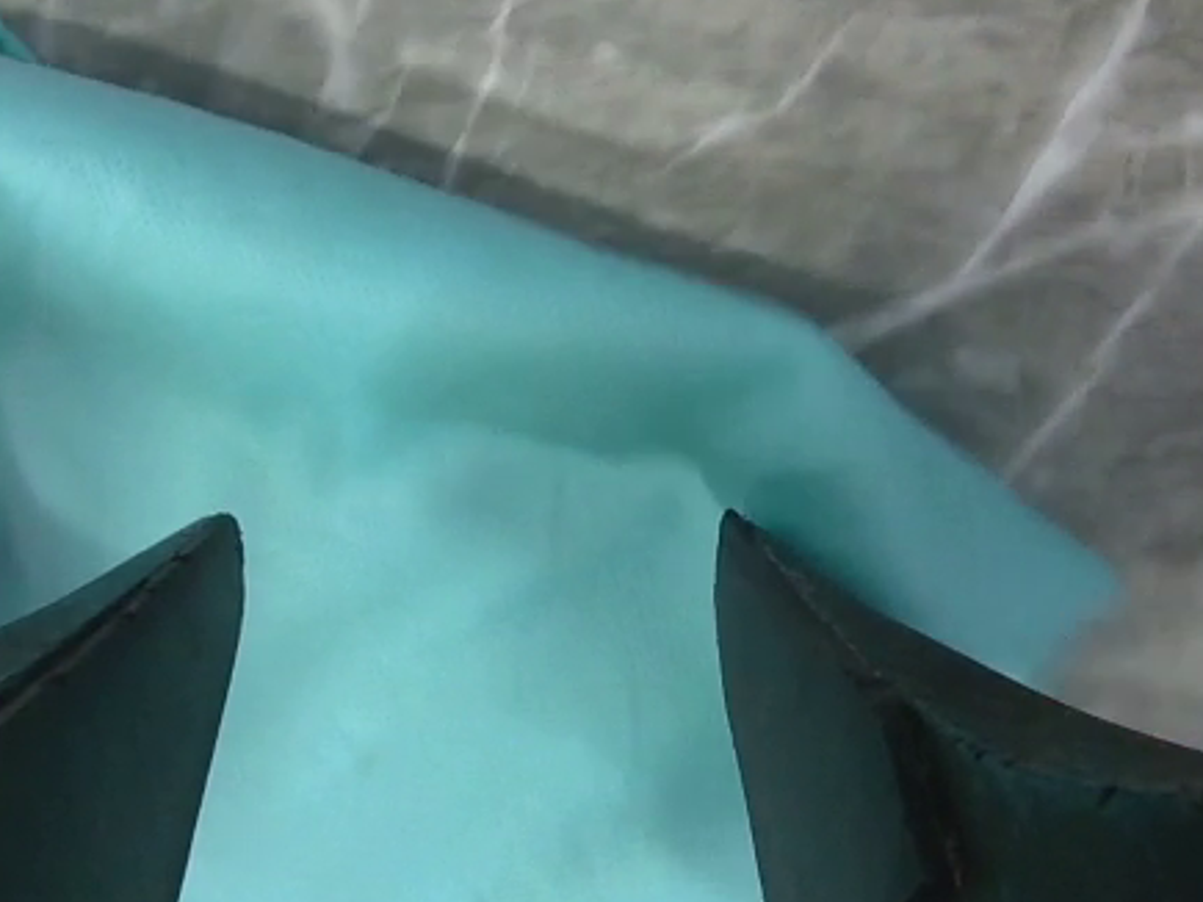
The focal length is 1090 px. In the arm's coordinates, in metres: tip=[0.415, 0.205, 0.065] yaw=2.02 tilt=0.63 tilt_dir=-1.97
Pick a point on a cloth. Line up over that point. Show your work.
Cloth: pixel (112, 314)
Where the gripper would land: (541, 481)
Error right in the image: about -0.074 m
Error up in the image: about 0.020 m
Image right, in the arm's axes = (cos(yaw), sin(yaw)) = (cos(2.02), sin(2.02)) = (-0.434, 0.901)
Image up, in the arm's axes = (-sin(yaw), cos(yaw)) = (-0.901, -0.434)
Move = error right * image right + error up * image up = -0.074 * (-0.434, 0.901) + 0.020 * (-0.901, -0.434) = (0.014, -0.075) m
Goal = tip + move = (0.415, 0.205) + (0.014, -0.075) = (0.429, 0.130) m
Length of the move = sqrt(0.014^2 + (-0.075)^2) = 0.076 m
Lined up before the move (within 0.02 m)? 0.076 >= 0.02, so no
